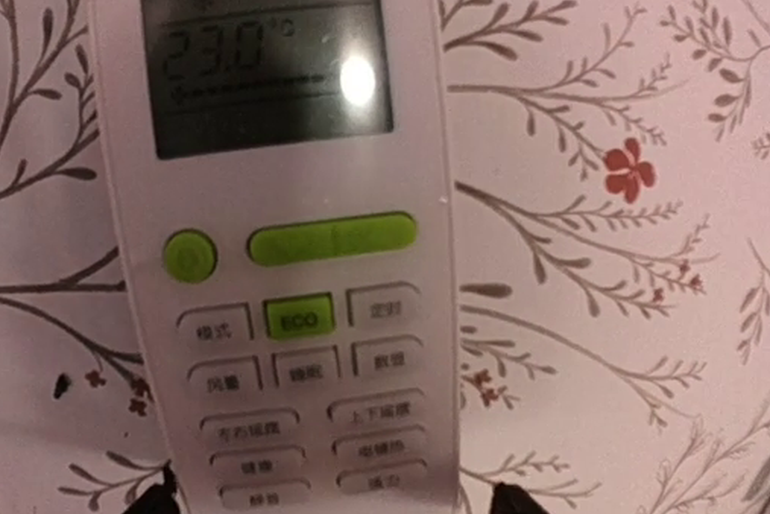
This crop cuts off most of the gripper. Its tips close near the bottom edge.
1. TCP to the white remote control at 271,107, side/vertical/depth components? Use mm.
Left: 11 millimetres, then up: 72 millimetres, then forward: 26 millimetres
